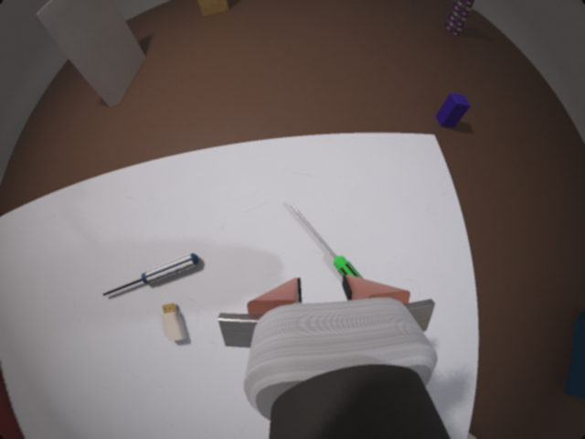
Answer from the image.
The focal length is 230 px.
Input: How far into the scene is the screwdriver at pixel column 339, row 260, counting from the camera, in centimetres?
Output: The camera is 19.3 cm from the screwdriver at pixel column 339, row 260.
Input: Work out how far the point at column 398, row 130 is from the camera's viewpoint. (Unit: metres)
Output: 1.026 m, roughly.
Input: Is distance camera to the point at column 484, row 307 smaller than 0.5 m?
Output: nope
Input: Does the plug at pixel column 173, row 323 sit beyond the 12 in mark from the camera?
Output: nope
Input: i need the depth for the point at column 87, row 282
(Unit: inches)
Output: Roughly 8.1 in from the viewpoint.
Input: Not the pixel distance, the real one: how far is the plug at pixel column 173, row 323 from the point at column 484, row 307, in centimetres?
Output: About 121.4 cm, straight-line.
